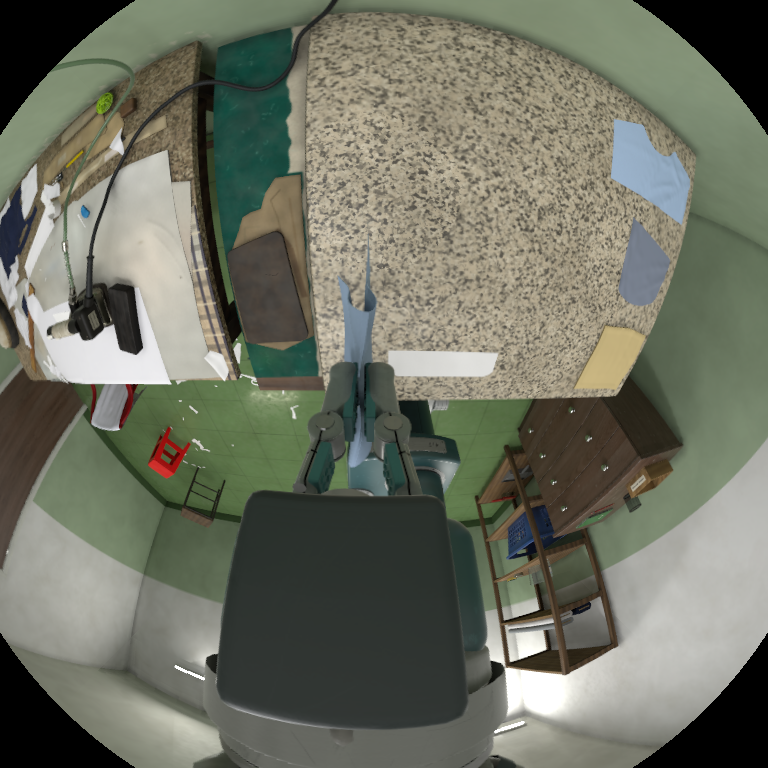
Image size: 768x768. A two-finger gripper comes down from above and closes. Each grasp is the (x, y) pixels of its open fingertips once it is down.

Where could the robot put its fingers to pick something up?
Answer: [[119, 116], [142, 99]]

